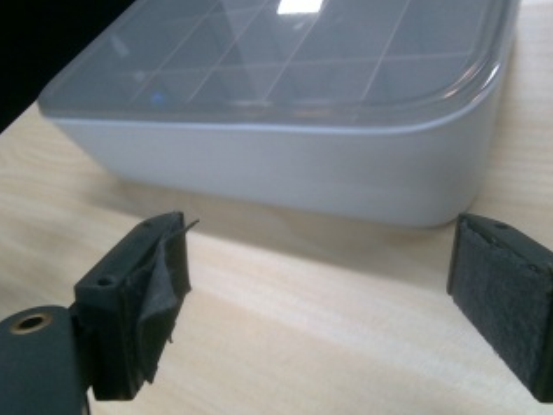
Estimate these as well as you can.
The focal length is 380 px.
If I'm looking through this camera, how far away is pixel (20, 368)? approx. 0.054 m
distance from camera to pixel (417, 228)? approx. 0.211 m
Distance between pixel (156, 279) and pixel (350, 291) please approx. 0.143 m
